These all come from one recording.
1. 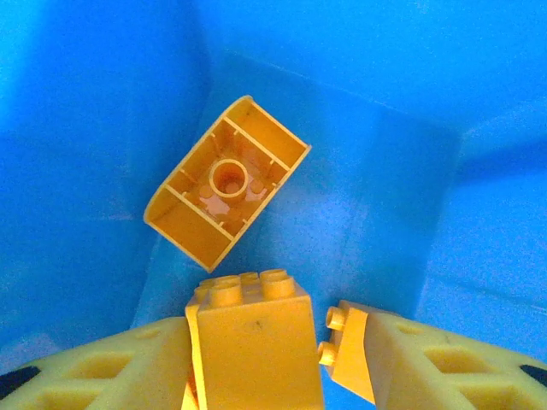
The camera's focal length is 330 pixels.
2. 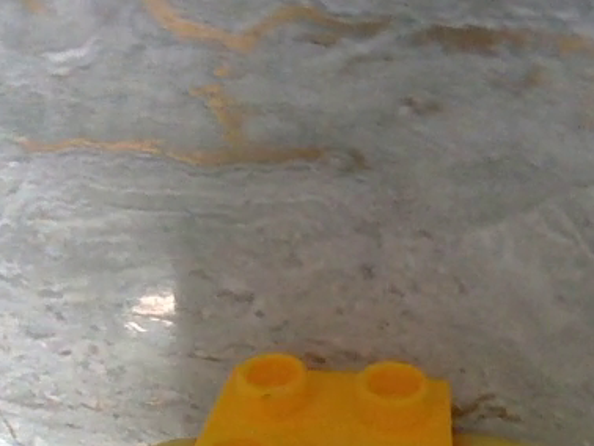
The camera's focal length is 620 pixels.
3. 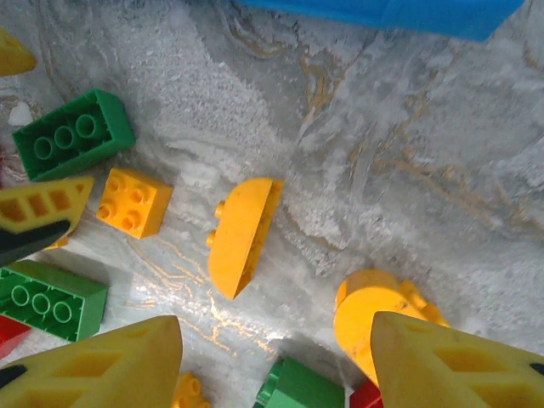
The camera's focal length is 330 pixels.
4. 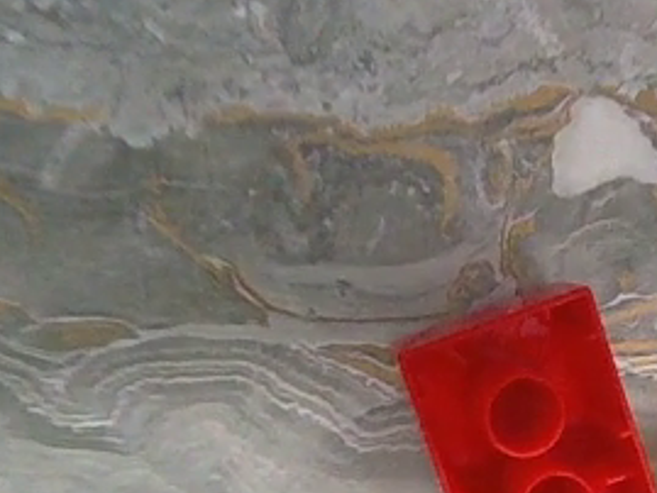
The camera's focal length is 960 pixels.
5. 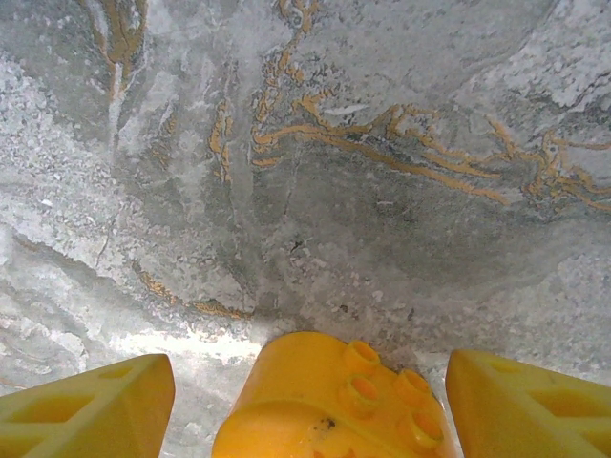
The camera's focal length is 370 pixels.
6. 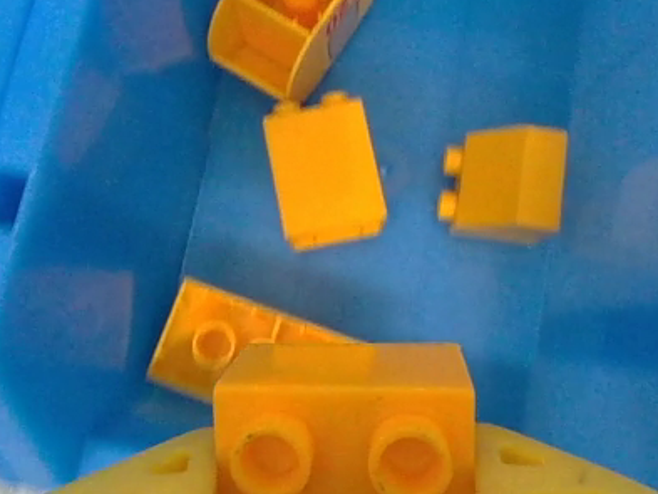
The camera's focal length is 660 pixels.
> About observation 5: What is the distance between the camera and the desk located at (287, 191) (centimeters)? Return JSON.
{"estimate_cm": 10.2}
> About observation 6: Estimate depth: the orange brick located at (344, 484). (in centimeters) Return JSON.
{"estimate_cm": 7.7}
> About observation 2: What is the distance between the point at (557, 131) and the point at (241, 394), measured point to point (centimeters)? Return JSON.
{"estimate_cm": 5.1}
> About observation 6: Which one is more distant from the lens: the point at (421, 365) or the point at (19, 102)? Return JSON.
{"estimate": "point at (19, 102)"}
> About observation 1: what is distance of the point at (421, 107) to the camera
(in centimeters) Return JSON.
{"estimate_cm": 15.3}
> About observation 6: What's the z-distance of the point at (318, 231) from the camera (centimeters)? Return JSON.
{"estimate_cm": 19.9}
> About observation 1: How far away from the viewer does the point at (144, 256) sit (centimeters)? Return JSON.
{"estimate_cm": 13.7}
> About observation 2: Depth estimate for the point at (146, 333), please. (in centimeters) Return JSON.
{"estimate_cm": 9.3}
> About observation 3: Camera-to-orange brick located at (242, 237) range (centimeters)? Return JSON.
{"estimate_cm": 16.1}
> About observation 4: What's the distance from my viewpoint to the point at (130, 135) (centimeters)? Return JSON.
{"estimate_cm": 16.6}
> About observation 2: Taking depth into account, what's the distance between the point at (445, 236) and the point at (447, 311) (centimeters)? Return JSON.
{"estimate_cm": 1.1}
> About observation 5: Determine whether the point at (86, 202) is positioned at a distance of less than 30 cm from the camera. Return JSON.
{"estimate": true}
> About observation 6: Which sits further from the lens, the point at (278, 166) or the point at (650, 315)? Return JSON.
{"estimate": "point at (278, 166)"}
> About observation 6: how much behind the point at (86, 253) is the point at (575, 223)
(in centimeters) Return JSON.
{"estimate_cm": 5.5}
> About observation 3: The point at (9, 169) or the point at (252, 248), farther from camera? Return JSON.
{"estimate": "point at (9, 169)"}
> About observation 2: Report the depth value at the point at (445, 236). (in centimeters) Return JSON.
{"estimate_cm": 7.8}
